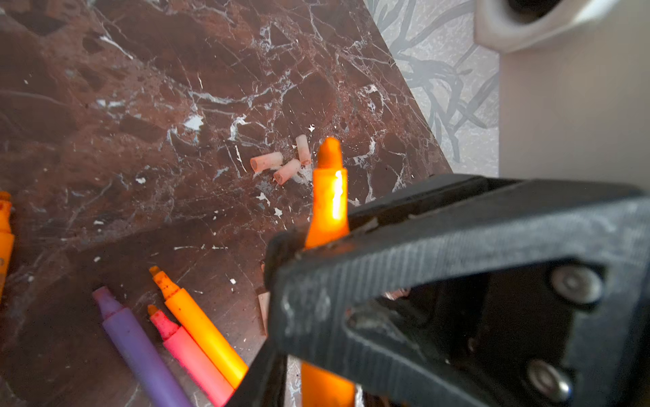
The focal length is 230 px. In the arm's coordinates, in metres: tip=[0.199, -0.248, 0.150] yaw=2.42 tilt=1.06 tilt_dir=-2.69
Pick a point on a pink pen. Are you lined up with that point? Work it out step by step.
Pink pen: pixel (179, 342)
Spot straight below the gripper: (229, 331)
Error right in the image ≈ -0.037 m
Error up in the image ≈ -0.006 m
Image right, in the arm's axes = (cos(yaw), sin(yaw)) = (cos(2.42), sin(2.42)) = (-0.751, 0.661)
Image up, in the arm's axes = (-sin(yaw), cos(yaw)) = (-0.661, -0.751)
Move = error right * image right + error up * image up = -0.037 * (-0.751, 0.661) + (-0.006) * (-0.661, -0.751) = (0.032, -0.020) m
Target = tip + move = (0.199, -0.248) + (0.032, -0.020) = (0.231, -0.268) m
Distance to move = sqrt(0.032^2 + (-0.020)^2) = 0.038 m
Lined up (within 0.02 m)? 0.038 >= 0.02, so no
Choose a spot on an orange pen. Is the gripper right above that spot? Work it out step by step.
Orange pen: pixel (330, 216)
Spot straight below the gripper: (229, 331)
Error right in the image ≈ -0.030 m (measured parallel to the ground, though from here the point appears right of the landing spot)
Error up in the image ≈ 0.025 m
Image right, in the arm's axes = (cos(yaw), sin(yaw)) = (cos(2.42), sin(2.42)) = (-0.751, 0.661)
Image up, in the arm's axes = (-sin(yaw), cos(yaw)) = (-0.661, -0.751)
Move = error right * image right + error up * image up = -0.030 * (-0.751, 0.661) + 0.025 * (-0.661, -0.751) = (0.006, -0.039) m
Target = tip + move = (0.199, -0.248) + (0.006, -0.039) = (0.205, -0.287) m
Distance to move = sqrt(0.006^2 + (-0.039)^2) = 0.039 m
Lined up (within 0.02 m)? 0.039 >= 0.02, so no
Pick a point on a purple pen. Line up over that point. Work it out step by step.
Purple pen: pixel (132, 342)
Spot straight below the gripper: (229, 331)
Error right in the image ≈ -0.066 m
Error up in the image ≈ -0.006 m
Image right, in the arm's axes = (cos(yaw), sin(yaw)) = (cos(2.42), sin(2.42)) = (-0.751, 0.661)
Image up, in the arm's axes = (-sin(yaw), cos(yaw)) = (-0.661, -0.751)
Move = error right * image right + error up * image up = -0.066 * (-0.751, 0.661) + (-0.006) * (-0.661, -0.751) = (0.054, -0.039) m
Target = tip + move = (0.199, -0.248) + (0.054, -0.039) = (0.253, -0.287) m
Distance to move = sqrt(0.054^2 + (-0.039)^2) = 0.067 m
Lined up before moving (within 0.02 m)? 0.067 >= 0.02, so no
